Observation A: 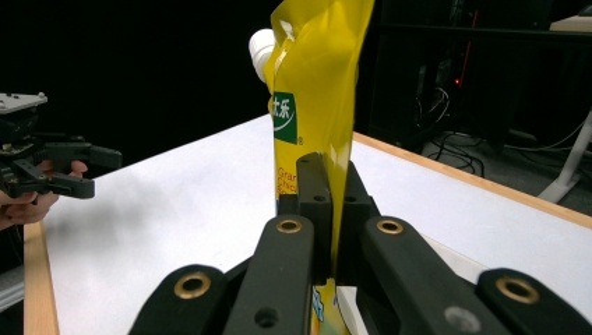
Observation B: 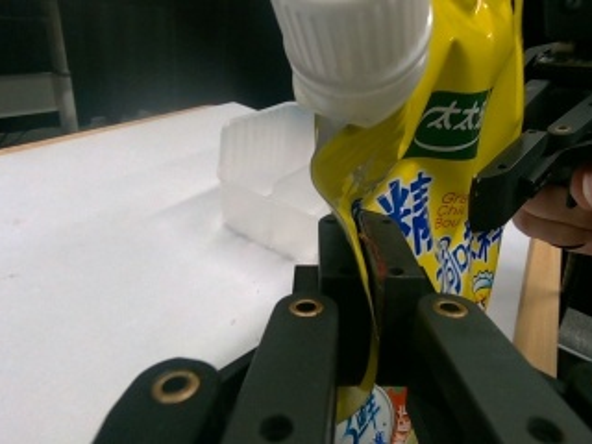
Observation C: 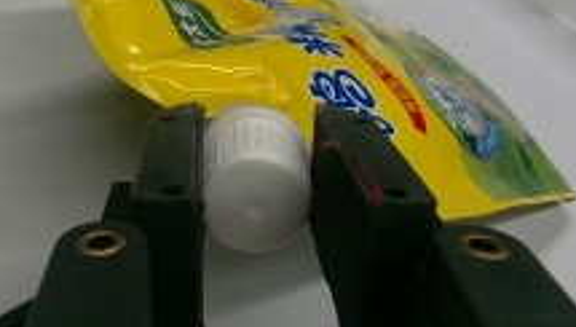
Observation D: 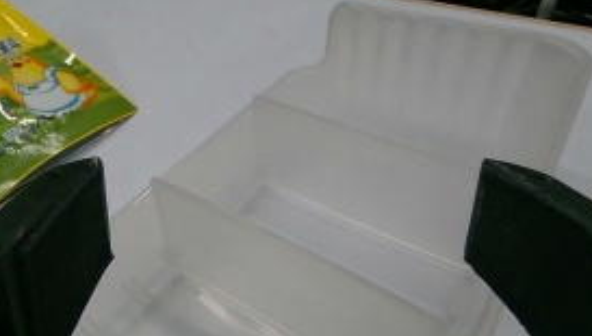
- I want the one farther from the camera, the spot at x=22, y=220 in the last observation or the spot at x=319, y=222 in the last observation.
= spot at x=319, y=222 in the last observation
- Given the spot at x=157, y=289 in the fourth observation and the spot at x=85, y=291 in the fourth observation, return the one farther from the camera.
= spot at x=157, y=289 in the fourth observation
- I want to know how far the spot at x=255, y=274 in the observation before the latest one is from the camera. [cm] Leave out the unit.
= 18.1
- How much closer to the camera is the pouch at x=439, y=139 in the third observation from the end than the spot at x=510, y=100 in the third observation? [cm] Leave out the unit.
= 16.3
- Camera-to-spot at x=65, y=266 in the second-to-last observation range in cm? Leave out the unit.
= 6.2
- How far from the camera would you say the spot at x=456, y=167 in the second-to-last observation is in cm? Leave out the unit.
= 19.1
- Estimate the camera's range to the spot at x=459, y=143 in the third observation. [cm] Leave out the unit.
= 19.7
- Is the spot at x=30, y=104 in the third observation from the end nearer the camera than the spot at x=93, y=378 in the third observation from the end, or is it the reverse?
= spot at x=93, y=378 in the third observation from the end
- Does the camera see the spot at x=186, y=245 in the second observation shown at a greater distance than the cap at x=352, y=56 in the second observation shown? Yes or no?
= Yes.
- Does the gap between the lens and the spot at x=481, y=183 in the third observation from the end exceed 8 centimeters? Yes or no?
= Yes.
